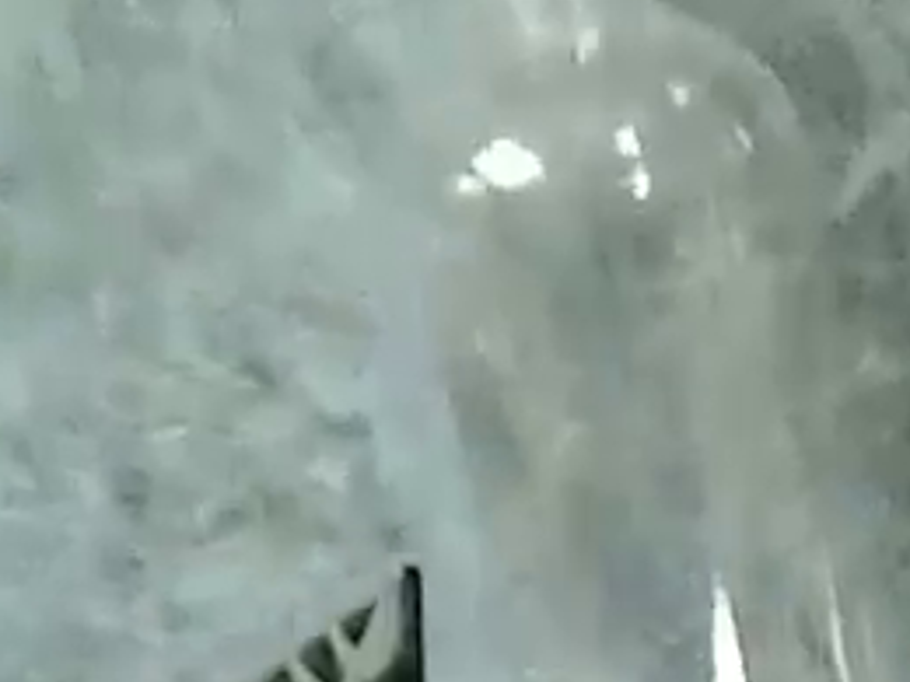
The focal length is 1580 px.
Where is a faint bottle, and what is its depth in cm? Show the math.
Location: (624, 320)
Edge pixels: (478, 509), (834, 452)
Apparent span = √((834 − 478)² + (509 − 452)²) = 361 px
Actual span ≈ 3.8 cm
Depth = focal length × actual span / apparent span = 1580 × 3.8 / 361 = 16.6 cm
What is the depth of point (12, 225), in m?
0.17
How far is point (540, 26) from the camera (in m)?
0.17
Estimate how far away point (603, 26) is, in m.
0.17
